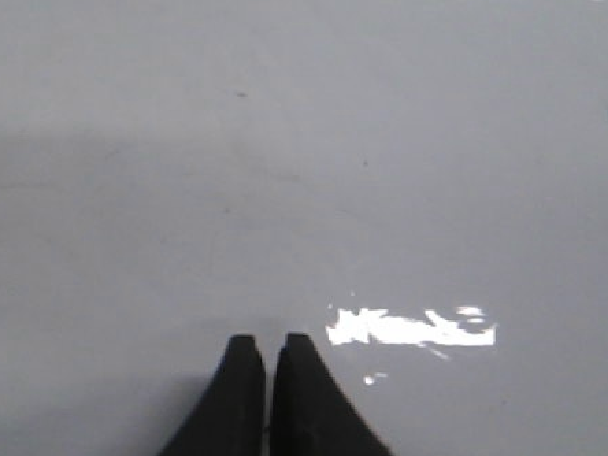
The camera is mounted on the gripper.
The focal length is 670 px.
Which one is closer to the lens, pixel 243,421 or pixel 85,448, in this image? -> pixel 243,421
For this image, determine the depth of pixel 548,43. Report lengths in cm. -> 15.2
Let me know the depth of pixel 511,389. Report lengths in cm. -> 14.1
